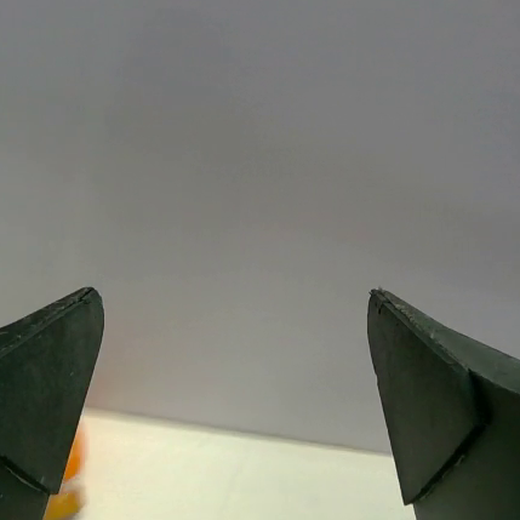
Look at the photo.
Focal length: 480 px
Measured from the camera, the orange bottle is 41.5 cm away.
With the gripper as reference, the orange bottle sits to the left.
